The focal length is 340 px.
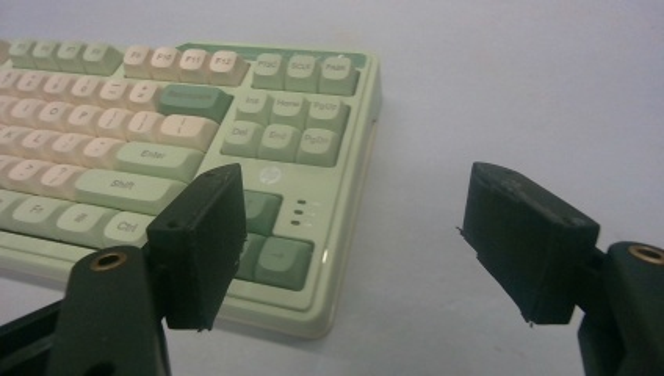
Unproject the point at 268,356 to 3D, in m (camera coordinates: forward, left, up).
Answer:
(0.137, 0.025, -0.068)

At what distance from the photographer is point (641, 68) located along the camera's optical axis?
21.7 cm

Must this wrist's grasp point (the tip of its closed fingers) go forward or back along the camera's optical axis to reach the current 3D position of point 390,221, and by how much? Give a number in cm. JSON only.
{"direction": "forward", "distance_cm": 5.6}

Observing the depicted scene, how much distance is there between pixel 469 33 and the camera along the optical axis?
0.25m

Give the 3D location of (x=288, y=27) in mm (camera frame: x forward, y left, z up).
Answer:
(279, 35, 132)

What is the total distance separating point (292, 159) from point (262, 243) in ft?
0.14

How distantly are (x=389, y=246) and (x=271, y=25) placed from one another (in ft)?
0.71

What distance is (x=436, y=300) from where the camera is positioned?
0.14 m

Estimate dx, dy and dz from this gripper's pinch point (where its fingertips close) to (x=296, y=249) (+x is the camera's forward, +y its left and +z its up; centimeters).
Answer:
(1.7, 2.2, -1.7)

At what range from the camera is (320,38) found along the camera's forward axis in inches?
10.45

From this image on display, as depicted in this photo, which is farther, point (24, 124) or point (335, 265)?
point (24, 124)

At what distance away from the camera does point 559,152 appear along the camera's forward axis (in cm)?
18.4

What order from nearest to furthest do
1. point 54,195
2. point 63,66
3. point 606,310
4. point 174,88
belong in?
1. point 606,310
2. point 54,195
3. point 174,88
4. point 63,66

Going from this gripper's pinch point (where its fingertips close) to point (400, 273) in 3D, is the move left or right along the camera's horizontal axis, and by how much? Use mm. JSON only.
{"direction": "right", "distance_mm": 22}

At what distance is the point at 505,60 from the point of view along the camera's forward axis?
23.2 cm

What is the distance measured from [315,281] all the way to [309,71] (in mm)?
108

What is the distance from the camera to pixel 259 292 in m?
0.13

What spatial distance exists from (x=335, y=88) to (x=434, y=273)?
0.10 metres

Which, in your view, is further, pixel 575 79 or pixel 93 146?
pixel 575 79

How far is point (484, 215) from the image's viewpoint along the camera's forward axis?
0.09m

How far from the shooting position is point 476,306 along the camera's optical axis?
0.467ft

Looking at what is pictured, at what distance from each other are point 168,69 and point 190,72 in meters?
0.01

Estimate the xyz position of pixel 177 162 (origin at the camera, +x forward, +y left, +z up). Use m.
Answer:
(0.157, 0.071, 0.012)

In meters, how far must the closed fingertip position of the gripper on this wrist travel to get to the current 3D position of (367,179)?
0.07

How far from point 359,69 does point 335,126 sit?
0.05 m

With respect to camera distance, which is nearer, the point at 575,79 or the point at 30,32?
the point at 575,79

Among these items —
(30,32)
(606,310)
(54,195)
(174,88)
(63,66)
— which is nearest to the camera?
(606,310)
